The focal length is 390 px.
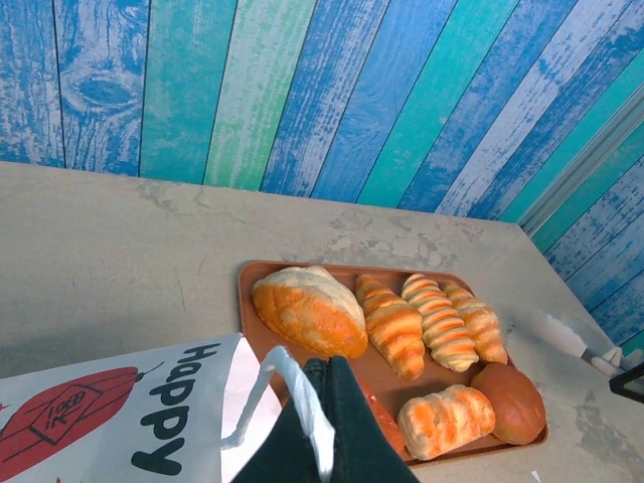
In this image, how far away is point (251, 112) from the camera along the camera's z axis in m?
0.57

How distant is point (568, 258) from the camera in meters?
0.85

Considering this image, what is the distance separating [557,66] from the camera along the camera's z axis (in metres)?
0.65

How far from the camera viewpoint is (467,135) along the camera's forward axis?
0.71 m

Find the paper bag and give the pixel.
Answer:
[112, 424]

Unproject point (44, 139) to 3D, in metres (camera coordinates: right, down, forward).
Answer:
(-0.373, -0.137, 0.519)

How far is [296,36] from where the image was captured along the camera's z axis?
51.6 cm

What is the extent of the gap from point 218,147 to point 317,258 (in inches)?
8.89

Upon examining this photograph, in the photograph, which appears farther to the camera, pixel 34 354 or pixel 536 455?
pixel 536 455

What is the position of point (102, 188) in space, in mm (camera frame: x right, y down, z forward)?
(-302, -73, 530)

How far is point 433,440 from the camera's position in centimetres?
39.6

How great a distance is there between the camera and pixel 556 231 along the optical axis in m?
0.88

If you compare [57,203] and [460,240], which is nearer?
[57,203]

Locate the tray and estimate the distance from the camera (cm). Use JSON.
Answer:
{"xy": [249, 275], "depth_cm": 50.9}

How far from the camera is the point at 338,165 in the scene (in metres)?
0.68

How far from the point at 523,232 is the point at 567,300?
0.19m

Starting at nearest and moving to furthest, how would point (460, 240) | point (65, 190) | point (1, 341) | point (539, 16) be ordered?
point (1, 341) < point (65, 190) < point (539, 16) < point (460, 240)

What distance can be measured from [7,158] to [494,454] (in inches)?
28.52

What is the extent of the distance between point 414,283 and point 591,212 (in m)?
0.51
